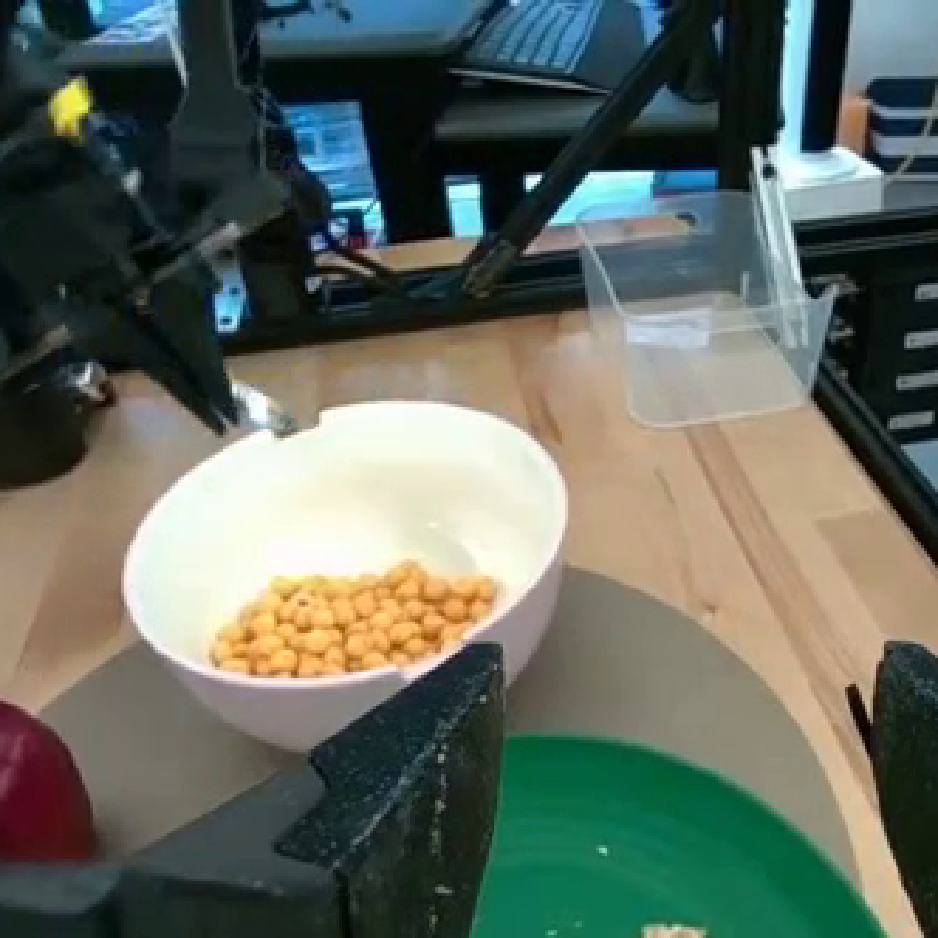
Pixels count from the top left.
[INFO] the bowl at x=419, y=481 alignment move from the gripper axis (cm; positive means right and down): (-9.9, 8.4)
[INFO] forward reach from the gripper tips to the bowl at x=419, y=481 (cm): 34.1
